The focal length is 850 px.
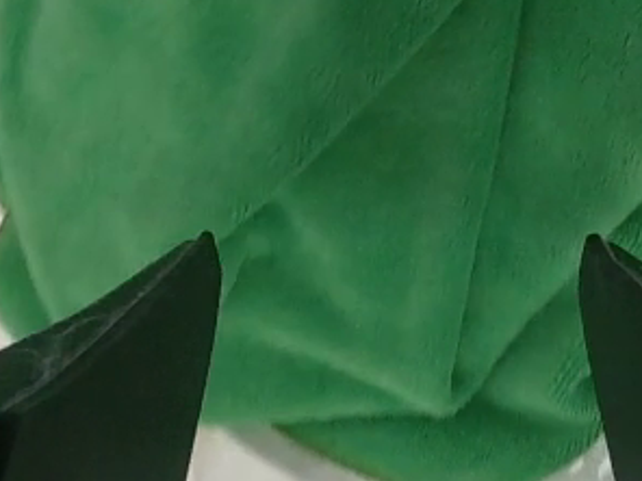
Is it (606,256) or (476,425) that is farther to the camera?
(476,425)

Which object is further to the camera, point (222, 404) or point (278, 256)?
point (222, 404)

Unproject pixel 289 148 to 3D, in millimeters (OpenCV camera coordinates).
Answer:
(-6, -20, 182)

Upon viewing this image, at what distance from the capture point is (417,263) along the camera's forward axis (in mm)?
194

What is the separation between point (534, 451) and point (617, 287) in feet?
0.327

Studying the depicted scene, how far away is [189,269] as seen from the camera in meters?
0.136

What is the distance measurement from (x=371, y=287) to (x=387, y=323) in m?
0.010

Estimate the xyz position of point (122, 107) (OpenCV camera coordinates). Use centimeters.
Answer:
(-4.6, -3.1, 20.1)

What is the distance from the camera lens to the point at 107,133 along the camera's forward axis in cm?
20.5

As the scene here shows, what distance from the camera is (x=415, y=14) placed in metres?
0.165

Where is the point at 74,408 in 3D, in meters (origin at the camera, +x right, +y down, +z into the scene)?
(-0.025, 0.017, 0.091)

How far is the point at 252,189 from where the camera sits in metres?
0.188

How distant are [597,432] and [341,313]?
0.230ft

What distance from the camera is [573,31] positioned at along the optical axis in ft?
0.550

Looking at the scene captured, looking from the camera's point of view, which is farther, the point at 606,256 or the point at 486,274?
the point at 486,274

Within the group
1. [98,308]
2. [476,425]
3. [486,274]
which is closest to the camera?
[98,308]

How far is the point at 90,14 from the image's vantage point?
0.661 feet

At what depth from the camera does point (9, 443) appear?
3.06 inches

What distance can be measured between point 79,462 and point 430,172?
0.359 ft

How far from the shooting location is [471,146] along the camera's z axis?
0.590 ft

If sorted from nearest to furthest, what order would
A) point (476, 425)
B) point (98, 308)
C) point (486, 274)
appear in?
point (98, 308)
point (486, 274)
point (476, 425)

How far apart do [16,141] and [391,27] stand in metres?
0.108

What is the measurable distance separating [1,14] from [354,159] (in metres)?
0.103
